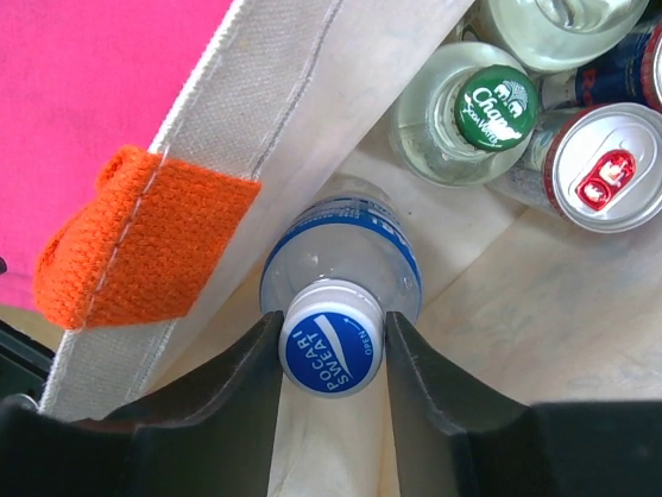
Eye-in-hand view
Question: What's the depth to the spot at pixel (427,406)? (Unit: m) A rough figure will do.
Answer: 0.07m

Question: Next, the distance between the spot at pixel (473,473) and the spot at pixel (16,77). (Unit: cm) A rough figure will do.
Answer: 35cm

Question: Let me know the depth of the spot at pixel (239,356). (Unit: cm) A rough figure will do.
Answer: 11cm

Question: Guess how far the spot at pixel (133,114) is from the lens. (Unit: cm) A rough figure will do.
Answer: 30cm

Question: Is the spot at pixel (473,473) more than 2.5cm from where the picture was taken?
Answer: yep

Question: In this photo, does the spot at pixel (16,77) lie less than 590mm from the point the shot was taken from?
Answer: yep

